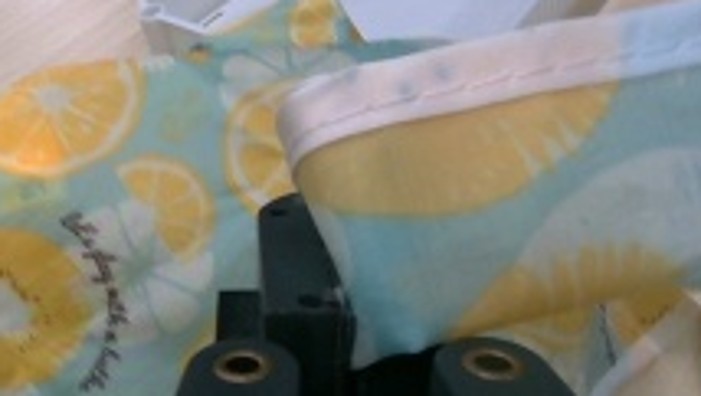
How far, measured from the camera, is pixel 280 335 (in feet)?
0.26

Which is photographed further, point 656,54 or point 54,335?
point 54,335

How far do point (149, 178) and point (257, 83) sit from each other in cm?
4.4

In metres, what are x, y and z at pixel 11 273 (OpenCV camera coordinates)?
(-0.095, 0.021, 0.189)

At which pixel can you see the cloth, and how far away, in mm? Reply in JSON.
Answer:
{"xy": [555, 135], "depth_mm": 85}

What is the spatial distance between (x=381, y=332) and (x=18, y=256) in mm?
145

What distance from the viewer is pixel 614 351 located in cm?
26.9

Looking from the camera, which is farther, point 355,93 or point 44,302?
point 44,302

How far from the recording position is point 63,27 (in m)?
0.47

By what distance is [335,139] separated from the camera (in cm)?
8.3

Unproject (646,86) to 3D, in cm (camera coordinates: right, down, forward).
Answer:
(3.4, -1.3, 8.7)

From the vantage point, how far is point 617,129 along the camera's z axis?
0.283ft

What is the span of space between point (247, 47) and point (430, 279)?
6.13 inches

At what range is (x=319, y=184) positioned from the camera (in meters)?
0.08

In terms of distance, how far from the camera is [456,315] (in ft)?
0.28

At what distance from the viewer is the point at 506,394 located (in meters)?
0.07

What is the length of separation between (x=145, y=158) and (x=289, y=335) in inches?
5.41

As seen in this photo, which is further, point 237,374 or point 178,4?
point 178,4
